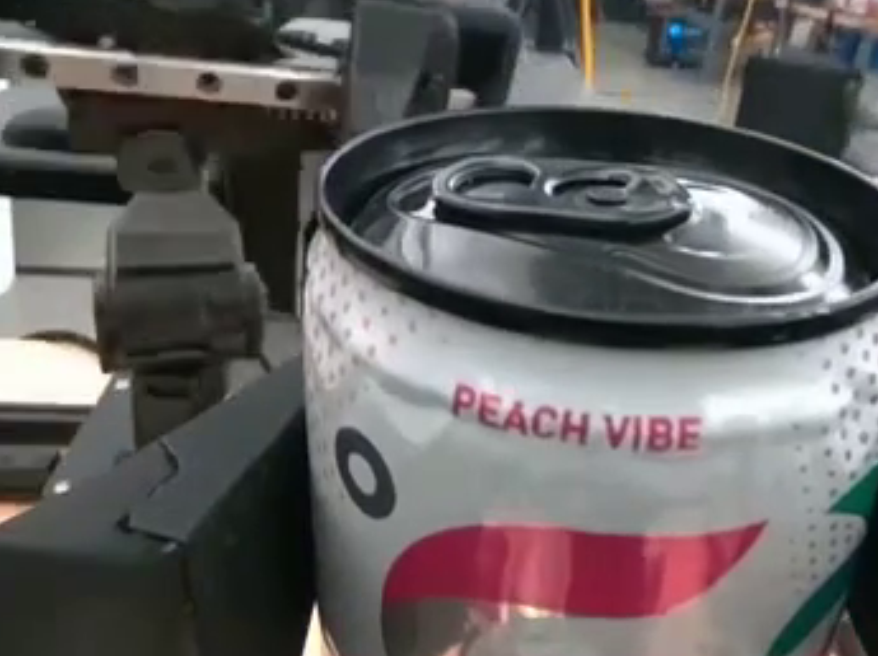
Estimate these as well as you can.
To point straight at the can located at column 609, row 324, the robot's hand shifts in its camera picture up.
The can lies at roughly 61 mm from the camera.
